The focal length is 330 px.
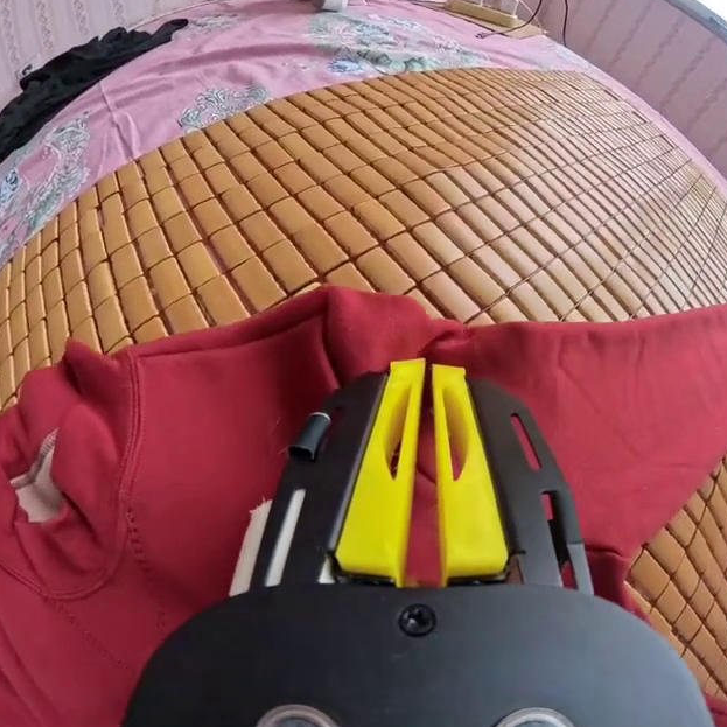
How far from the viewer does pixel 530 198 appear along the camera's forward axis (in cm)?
28.4

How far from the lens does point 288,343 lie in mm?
202

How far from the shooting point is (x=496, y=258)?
0.252 meters

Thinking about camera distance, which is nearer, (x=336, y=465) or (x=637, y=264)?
(x=336, y=465)

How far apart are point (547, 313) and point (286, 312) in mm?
200

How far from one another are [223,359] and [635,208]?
496 mm

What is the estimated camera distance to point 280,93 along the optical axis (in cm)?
32.6

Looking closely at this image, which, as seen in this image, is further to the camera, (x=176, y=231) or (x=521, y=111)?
(x=521, y=111)

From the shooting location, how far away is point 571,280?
0.251m

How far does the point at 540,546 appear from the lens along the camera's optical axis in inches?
2.23

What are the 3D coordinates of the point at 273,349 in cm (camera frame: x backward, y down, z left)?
(-20.3, -0.9, 5.6)

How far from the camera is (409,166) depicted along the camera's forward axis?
0.285 m

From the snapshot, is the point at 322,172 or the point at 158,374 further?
the point at 322,172

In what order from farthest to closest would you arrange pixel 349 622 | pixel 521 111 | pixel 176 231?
pixel 521 111
pixel 176 231
pixel 349 622

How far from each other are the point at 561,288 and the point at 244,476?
0.282 meters

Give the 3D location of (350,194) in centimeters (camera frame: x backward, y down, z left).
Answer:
(-26.7, -14.6, 1.5)

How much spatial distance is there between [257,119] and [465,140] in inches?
9.28

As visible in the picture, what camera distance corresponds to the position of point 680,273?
272 mm

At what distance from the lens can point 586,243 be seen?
0.270 metres

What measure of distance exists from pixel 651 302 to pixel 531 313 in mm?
166

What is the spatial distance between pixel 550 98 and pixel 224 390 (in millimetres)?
641

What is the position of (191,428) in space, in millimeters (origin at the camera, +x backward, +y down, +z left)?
(-184, 38, 104)

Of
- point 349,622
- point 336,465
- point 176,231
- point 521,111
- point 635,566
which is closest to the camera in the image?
point 349,622
